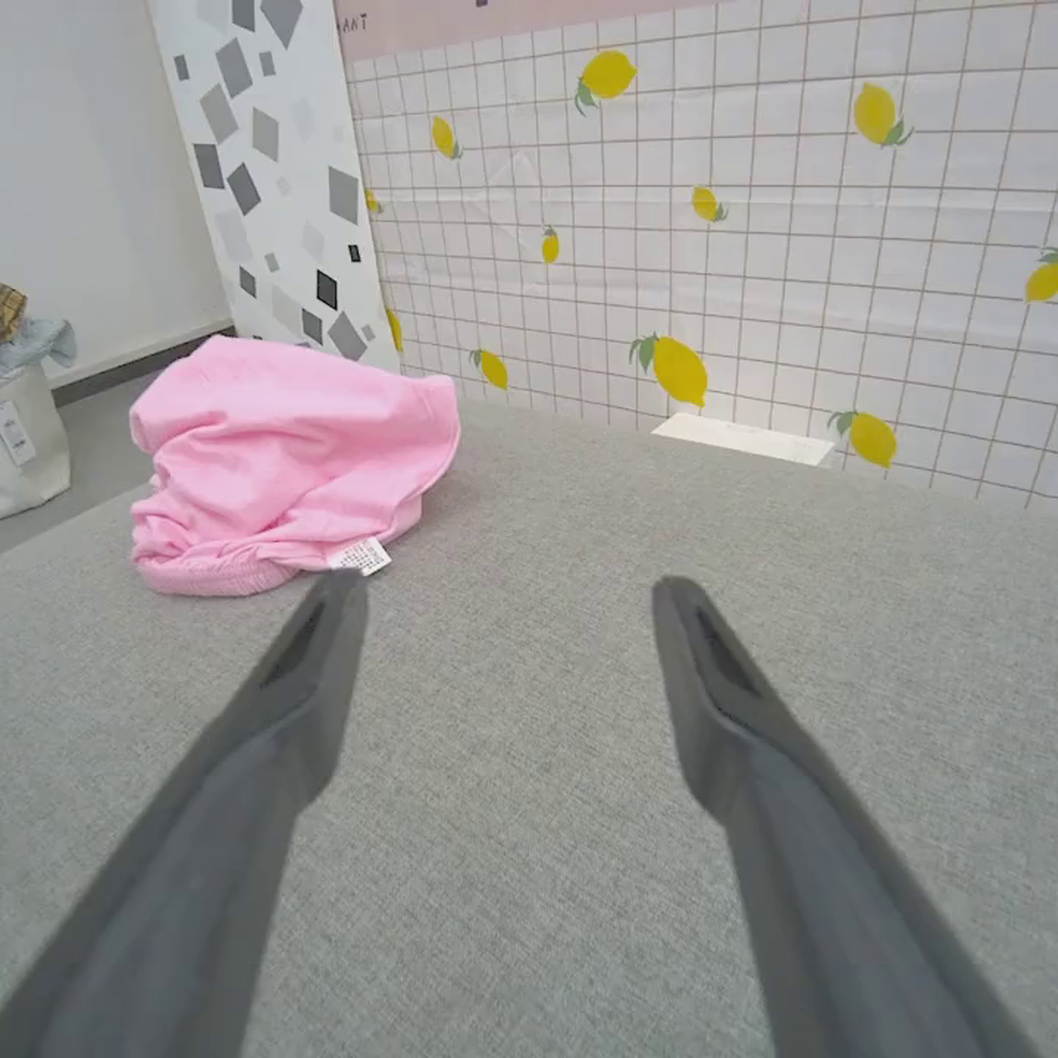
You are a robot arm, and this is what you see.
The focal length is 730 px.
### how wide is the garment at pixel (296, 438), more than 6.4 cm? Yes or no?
Yes.

